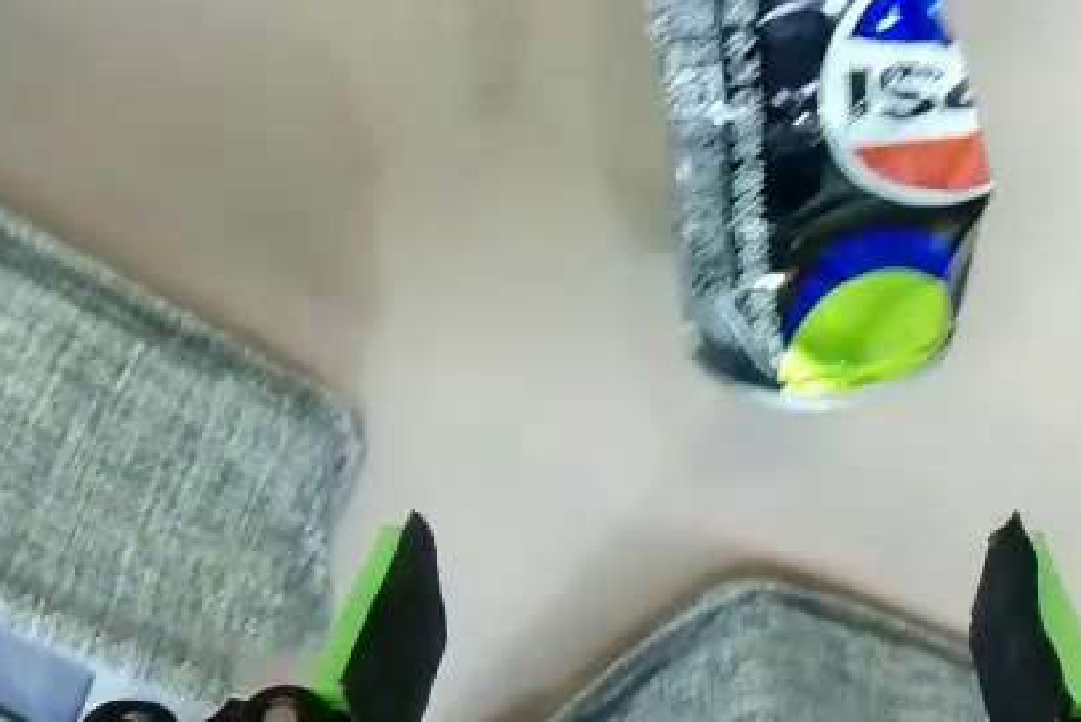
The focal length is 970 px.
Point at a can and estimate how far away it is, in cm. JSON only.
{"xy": [824, 57], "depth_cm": 13.0}
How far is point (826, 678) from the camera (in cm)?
22.8
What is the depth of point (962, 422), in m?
0.228
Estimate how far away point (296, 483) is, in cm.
18.5
